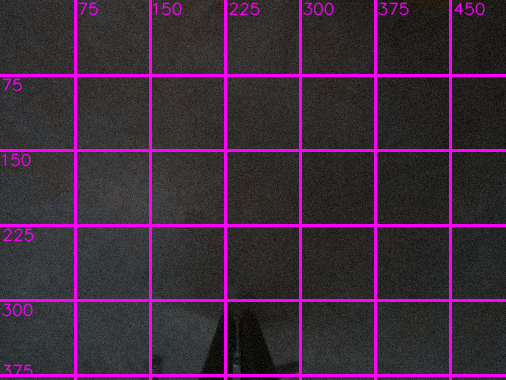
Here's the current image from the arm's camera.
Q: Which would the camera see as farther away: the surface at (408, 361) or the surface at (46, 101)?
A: The surface at (408, 361).
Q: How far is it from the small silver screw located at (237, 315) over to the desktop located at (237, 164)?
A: Approx. 0.062 m.
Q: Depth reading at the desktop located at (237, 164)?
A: Approx. 0.073 m.
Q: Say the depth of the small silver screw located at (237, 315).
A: Approx. 0.091 m.
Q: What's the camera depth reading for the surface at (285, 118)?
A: Approx. 0.068 m.
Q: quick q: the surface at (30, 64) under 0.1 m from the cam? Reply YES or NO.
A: YES.
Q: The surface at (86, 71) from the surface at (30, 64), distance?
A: Approx. 0.017 m.
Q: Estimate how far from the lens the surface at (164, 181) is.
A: Approx. 0.074 m.
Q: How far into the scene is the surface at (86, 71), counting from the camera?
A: Approx. 0.062 m.
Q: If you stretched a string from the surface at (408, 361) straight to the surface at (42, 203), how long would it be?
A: Approx. 0.175 m.
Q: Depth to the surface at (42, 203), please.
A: Approx. 0.075 m.
